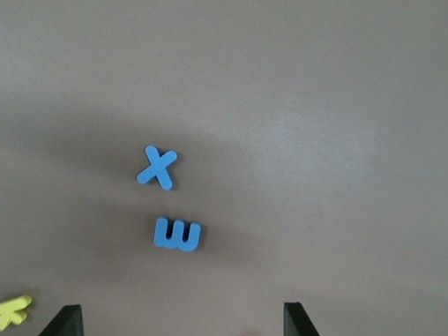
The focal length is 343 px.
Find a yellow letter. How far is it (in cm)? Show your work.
Position in the image: (11, 311)
Opposite edges: (8, 299), (18, 324)
Size in the image = sqrt((18 - 8)^2 + (324 - 299)^2) = 27 px
Real size ≈ 2.3 cm
Depth = focal length * real size / size in the image = 343 * 2.3 / 27 = 29.2 cm
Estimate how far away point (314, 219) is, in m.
0.287
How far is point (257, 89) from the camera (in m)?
0.276
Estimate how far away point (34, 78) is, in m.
0.278
